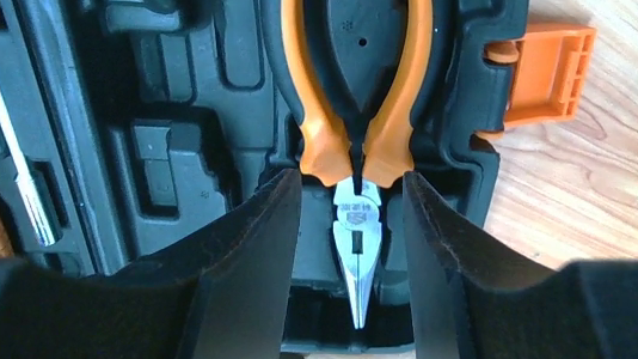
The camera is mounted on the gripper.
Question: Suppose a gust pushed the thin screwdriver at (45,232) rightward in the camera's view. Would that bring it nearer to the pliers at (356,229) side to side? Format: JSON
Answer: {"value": "yes"}

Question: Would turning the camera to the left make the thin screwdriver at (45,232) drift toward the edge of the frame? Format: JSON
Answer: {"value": "no"}

